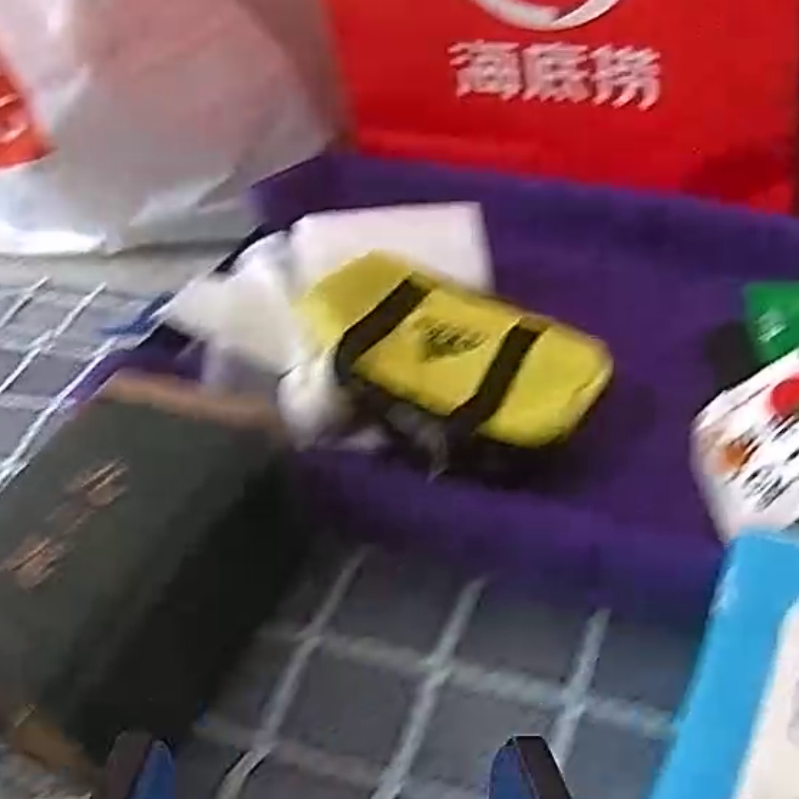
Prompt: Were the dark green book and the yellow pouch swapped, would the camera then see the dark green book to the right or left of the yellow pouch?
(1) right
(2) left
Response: (1) right

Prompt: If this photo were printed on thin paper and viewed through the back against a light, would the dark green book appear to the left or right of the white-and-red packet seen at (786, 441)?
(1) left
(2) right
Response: (2) right

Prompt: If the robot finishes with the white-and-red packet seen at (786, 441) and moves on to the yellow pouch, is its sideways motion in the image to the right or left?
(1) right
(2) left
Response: (2) left

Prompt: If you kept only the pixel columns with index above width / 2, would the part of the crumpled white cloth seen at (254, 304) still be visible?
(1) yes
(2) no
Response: (2) no

